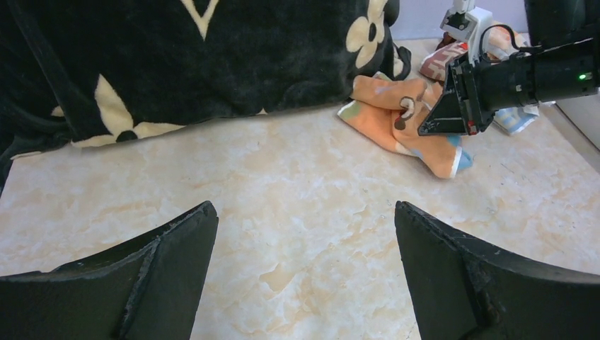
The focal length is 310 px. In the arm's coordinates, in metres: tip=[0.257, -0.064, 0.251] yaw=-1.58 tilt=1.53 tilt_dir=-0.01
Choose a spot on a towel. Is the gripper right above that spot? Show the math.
Towel: at (386, 112)
Where the gripper would land: (291, 320)
Gap right in the image ~ 0.149 m
Gap up in the image ~ 0.318 m
Image right, in the arm's axes = (cos(yaw), sin(yaw)) = (cos(-1.58), sin(-1.58)) = (-0.009, -1.000)
Image up, in the arm's axes = (-sin(yaw), cos(yaw)) = (1.000, -0.009)
Move = gap right * image right + gap up * image up = 0.149 * (-0.009, -1.000) + 0.318 * (1.000, -0.009) = (0.317, -0.152) m
Goal = tip + move = (0.257, -0.064) + (0.317, -0.152) = (0.574, -0.216) m
Length of the move = sqrt(0.317**2 + (-0.152)**2) = 0.352 m
Lined up (within 0.02 m)? 0.352 >= 0.02, so no
